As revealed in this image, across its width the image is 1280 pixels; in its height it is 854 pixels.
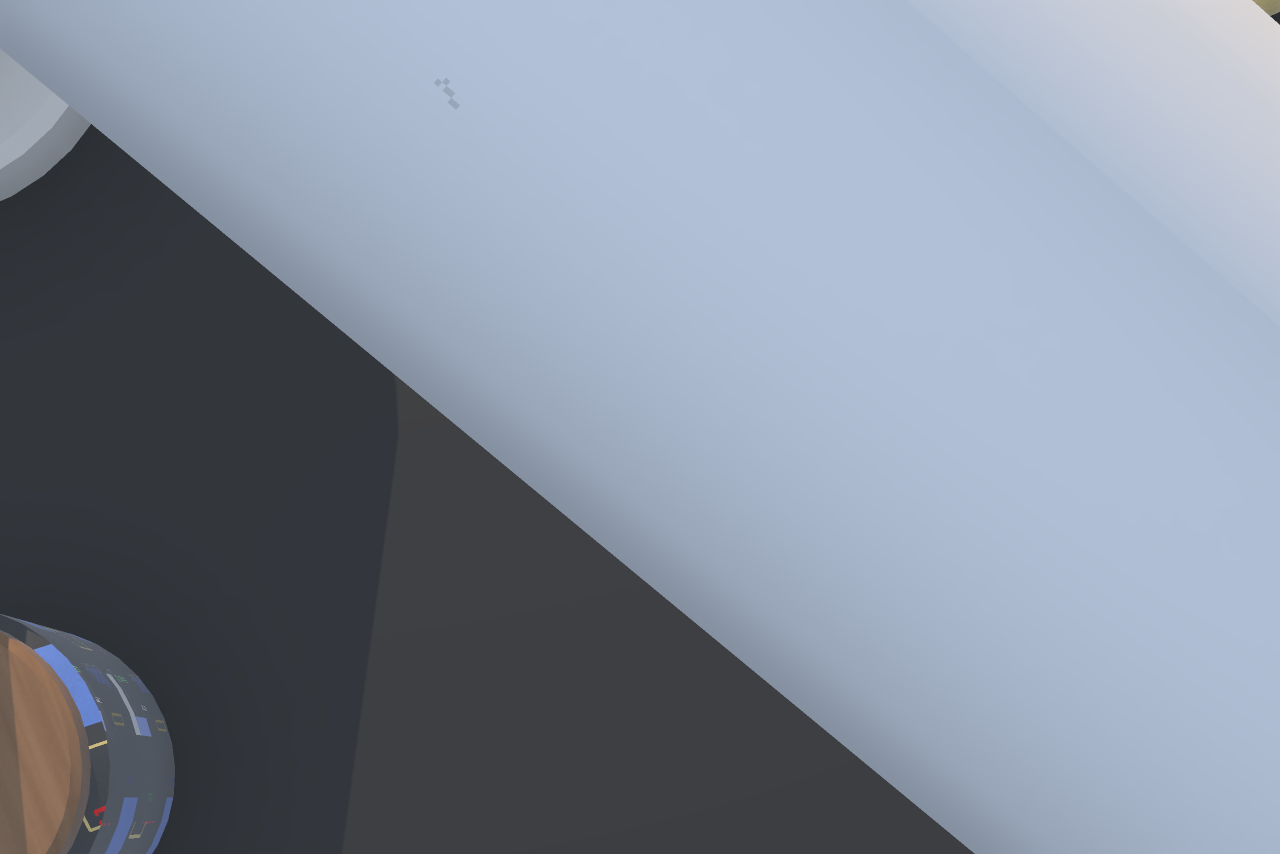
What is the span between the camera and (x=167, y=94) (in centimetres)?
22.7

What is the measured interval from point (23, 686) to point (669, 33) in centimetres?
49.5

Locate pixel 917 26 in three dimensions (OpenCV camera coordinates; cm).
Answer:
(1.8, -2.7, 21.9)

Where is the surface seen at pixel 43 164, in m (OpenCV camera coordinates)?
(-0.147, -0.065, 0.813)

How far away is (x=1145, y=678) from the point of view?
228 millimetres

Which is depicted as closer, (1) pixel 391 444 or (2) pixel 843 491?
(2) pixel 843 491

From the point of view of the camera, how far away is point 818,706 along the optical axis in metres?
0.247

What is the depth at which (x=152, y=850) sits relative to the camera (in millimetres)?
797

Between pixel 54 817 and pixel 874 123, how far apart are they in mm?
495

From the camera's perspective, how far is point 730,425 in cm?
22.6

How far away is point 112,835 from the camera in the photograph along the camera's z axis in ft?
2.377

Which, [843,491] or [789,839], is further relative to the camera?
[789,839]

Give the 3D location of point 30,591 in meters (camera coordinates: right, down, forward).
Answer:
(-0.150, 0.040, 0.813)

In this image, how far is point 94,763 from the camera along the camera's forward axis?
702mm

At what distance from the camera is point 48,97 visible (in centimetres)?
79.1

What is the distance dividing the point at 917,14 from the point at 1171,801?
5.8 centimetres

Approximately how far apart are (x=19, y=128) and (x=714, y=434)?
58.8 centimetres

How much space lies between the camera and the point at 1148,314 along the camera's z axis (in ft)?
0.730

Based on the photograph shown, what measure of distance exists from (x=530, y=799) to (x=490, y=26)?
60.2cm

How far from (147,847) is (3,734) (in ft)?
0.350
